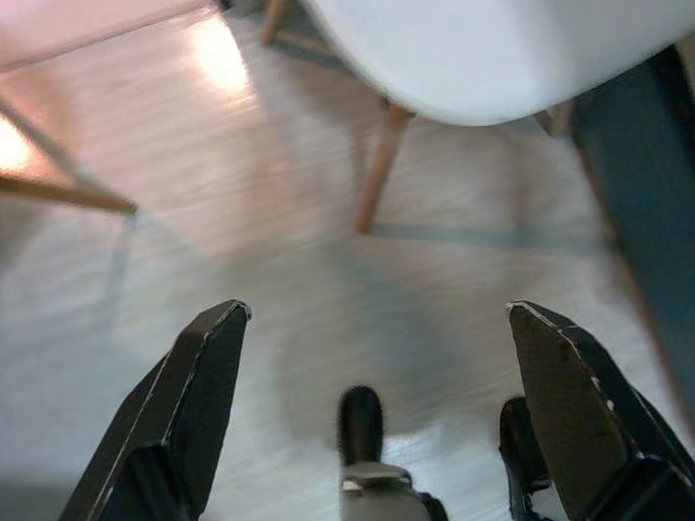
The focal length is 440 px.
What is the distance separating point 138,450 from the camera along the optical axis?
65 mm

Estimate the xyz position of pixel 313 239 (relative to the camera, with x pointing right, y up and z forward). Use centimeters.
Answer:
(-6.2, 3.0, 70.1)

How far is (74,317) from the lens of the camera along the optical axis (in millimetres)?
689

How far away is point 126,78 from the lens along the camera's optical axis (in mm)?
795

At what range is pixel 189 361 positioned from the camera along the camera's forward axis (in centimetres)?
7.6

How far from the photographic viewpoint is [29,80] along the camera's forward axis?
0.81 meters

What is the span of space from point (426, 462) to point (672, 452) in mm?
627

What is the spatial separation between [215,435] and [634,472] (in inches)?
2.69

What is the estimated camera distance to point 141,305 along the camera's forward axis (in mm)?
683

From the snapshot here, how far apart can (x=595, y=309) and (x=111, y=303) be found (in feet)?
2.53

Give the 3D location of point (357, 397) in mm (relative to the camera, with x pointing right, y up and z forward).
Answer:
(8, -201, 638)

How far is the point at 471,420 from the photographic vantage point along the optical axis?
642mm

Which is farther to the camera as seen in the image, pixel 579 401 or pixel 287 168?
pixel 287 168

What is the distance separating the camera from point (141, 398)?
0.222 ft

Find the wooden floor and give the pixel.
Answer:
(217,250)

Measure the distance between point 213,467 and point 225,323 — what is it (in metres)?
0.03

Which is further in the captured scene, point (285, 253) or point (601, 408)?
point (285, 253)
